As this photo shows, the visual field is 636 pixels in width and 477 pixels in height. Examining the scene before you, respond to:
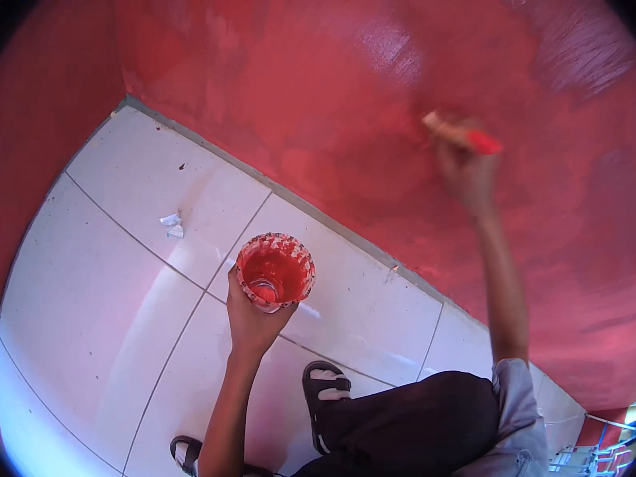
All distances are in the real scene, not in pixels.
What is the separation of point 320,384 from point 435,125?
1.697ft

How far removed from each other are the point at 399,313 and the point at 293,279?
0.40m

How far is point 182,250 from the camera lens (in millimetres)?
481

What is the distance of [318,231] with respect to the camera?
599 millimetres

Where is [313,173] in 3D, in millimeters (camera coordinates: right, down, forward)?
(-9, -140, 518)

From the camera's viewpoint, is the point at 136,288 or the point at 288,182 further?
the point at 136,288

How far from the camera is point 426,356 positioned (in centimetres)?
59.9

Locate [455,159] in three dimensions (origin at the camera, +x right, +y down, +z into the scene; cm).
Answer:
(15.6, -9.2, 23.9)

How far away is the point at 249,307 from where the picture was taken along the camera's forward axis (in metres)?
0.29

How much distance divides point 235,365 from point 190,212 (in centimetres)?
37.5

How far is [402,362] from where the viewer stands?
57.1 centimetres

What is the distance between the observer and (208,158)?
21.94 inches

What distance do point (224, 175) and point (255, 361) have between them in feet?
1.46

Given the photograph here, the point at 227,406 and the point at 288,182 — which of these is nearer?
the point at 227,406

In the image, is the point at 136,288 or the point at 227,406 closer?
the point at 227,406

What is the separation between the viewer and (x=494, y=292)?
261 millimetres

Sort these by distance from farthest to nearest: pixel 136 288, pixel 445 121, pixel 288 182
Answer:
pixel 136 288
pixel 288 182
pixel 445 121

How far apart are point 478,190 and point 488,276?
0.12 m

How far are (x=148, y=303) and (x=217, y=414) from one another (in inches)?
49.10

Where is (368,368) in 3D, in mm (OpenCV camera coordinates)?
(126, 321, 539)

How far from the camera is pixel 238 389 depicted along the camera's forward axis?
0.27m

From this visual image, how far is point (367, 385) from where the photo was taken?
0.51 m

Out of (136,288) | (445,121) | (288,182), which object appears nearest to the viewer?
(445,121)
